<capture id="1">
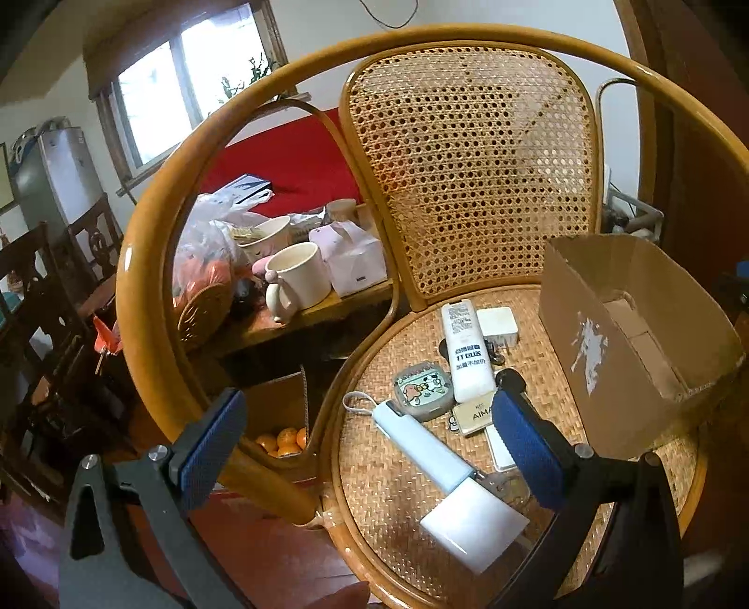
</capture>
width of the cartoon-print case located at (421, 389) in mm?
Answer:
59 mm
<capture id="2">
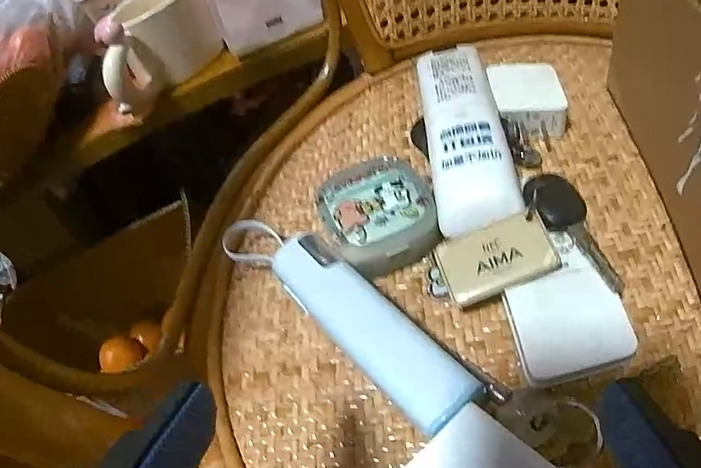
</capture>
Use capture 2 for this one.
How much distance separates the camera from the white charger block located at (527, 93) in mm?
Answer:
263 mm
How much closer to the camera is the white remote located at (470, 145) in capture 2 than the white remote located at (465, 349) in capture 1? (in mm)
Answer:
66 mm
